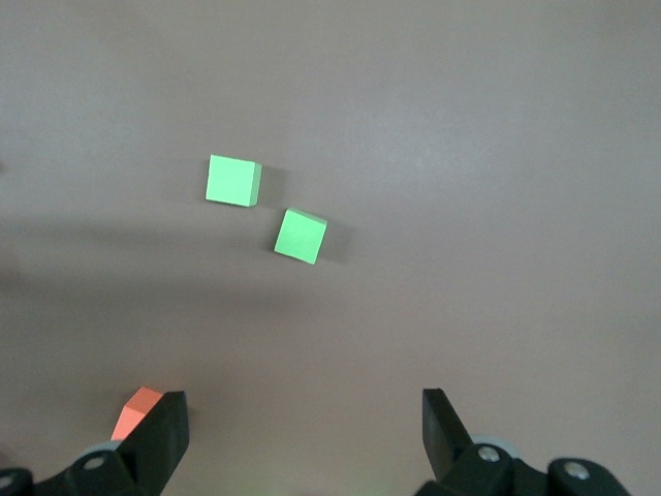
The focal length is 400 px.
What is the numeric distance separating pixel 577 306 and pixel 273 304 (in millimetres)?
479

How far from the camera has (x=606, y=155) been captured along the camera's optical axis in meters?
0.58

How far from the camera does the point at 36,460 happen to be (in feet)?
2.25

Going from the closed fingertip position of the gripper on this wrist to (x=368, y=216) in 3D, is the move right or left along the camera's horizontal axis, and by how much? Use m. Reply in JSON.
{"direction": "right", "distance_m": 0.064}

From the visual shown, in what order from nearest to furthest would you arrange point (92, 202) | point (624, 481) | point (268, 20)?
point (268, 20), point (92, 202), point (624, 481)

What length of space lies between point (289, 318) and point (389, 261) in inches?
7.14

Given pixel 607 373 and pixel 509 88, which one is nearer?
pixel 509 88

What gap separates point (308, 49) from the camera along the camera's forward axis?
56.5 centimetres

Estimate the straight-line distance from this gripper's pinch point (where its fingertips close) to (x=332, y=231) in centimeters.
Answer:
45.5

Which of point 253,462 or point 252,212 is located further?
point 253,462

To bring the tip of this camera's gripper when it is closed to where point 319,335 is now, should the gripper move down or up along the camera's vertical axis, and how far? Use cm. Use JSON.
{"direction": "down", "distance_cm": 7.7}

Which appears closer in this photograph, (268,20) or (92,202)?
(268,20)

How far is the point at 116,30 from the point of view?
0.56 meters

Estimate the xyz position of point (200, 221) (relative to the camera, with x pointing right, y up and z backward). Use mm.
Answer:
(-202, 43, -611)

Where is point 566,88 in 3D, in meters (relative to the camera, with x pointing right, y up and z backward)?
(0.335, 0.231, -0.568)

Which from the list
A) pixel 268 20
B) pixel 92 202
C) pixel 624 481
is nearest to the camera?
pixel 268 20

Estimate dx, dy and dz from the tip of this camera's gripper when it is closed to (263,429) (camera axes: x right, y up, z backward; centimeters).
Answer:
(-10.6, -24.2, -50.5)

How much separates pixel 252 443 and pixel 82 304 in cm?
36.1

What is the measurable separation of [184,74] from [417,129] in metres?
0.35

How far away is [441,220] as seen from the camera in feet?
1.98

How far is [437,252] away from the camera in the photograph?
0.61 meters

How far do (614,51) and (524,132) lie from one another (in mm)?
161

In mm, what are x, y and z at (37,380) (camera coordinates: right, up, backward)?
(-492, -219, -660)

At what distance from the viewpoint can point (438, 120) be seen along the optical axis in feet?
1.90

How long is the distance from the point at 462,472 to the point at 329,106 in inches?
21.54

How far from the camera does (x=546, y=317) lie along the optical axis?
627mm

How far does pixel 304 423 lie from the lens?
0.67 metres
